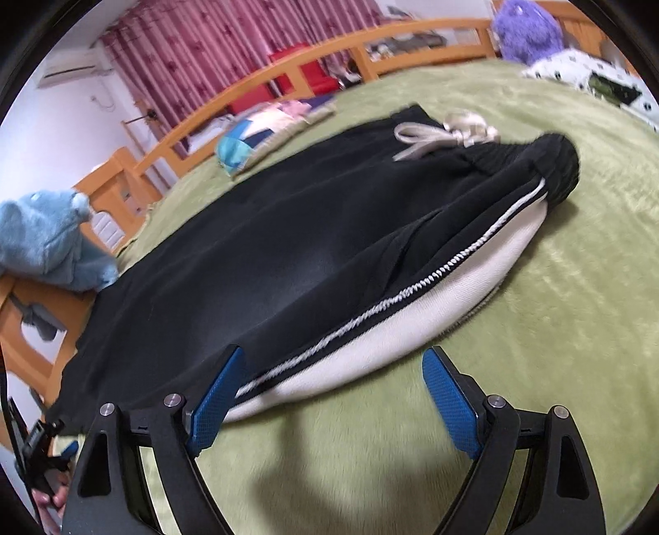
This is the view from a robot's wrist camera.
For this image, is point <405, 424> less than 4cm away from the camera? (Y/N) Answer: N
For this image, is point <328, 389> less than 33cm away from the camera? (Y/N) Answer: Y
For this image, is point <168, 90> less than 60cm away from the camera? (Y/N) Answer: N
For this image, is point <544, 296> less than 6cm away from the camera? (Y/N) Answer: N
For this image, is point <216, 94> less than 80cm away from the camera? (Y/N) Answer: N
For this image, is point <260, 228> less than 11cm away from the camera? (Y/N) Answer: N
